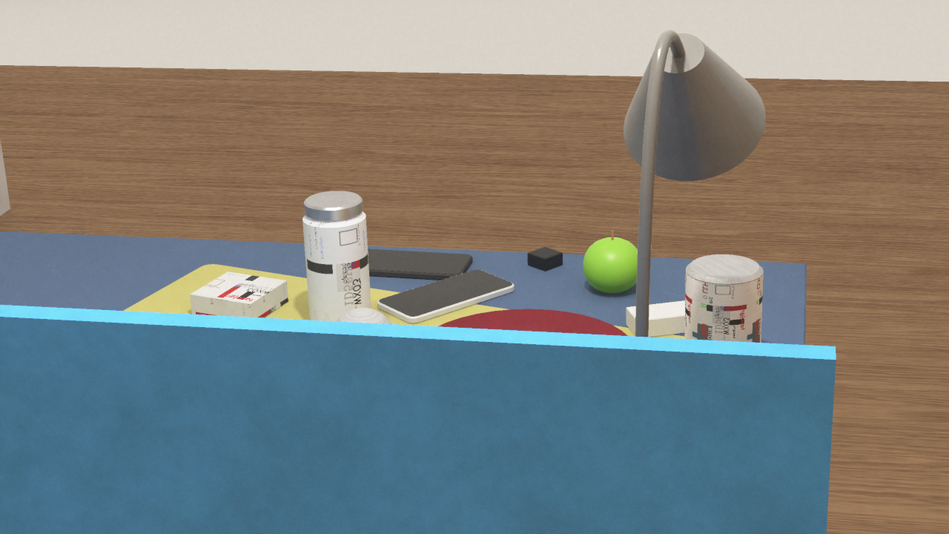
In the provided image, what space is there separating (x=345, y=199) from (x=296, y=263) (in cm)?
26.2

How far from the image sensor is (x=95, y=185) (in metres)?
4.941

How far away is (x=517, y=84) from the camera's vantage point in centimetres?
598.0

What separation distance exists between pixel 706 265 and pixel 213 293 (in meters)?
0.550

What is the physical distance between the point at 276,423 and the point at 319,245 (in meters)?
0.604

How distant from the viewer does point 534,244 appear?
430.9 centimetres

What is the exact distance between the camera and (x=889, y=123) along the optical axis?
209.51 inches

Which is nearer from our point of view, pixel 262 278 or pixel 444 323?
pixel 444 323

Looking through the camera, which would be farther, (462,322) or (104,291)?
(104,291)

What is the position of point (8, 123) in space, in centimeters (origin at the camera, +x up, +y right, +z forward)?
(51.9, -168.6, 568.4)

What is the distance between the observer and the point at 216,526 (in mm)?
1073

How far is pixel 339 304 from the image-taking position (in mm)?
1644

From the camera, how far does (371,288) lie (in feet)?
5.871

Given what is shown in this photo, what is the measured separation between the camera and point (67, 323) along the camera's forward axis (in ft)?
3.409

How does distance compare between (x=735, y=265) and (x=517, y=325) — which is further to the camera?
(x=517, y=325)

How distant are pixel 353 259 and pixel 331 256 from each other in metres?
0.024

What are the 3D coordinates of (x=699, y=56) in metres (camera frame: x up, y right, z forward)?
(0.163, 0.174, 1.216)

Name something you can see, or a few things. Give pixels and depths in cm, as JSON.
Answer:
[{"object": "phone", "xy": [445, 296], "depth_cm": 173.9}, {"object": "block", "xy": [545, 259], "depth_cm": 181.8}]
